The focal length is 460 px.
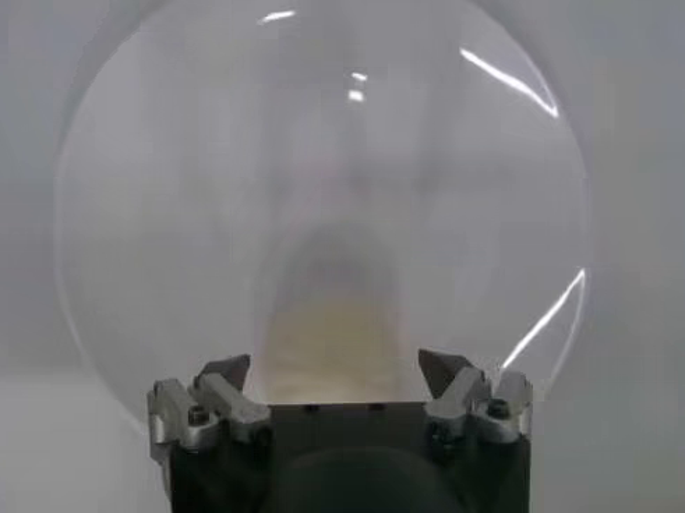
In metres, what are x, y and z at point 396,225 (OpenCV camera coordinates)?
(0.034, -0.020, 0.296)

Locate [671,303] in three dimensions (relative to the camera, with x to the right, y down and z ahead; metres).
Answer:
(0.227, 0.032, 0.324)

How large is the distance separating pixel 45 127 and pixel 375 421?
0.850 ft

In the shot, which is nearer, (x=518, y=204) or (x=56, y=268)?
(x=56, y=268)

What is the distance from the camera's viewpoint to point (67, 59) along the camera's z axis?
0.905 ft

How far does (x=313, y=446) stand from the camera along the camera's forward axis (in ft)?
0.481

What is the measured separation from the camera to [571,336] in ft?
0.979

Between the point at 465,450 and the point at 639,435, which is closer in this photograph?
the point at 465,450

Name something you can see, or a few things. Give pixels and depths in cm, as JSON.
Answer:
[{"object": "round white plate", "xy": [154, 181], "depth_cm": 26.7}, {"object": "blurred cream baozi", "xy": [331, 335], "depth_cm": 28.3}]

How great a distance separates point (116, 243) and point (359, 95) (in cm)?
17.3

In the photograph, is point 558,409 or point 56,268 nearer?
point 56,268

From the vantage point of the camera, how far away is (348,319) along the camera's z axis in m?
0.286

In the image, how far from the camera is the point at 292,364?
27.8 centimetres

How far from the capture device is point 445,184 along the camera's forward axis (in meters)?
0.301

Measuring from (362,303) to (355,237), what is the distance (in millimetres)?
41

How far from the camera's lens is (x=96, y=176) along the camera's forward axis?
0.253 m

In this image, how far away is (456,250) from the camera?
0.983ft

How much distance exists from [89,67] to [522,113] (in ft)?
0.897
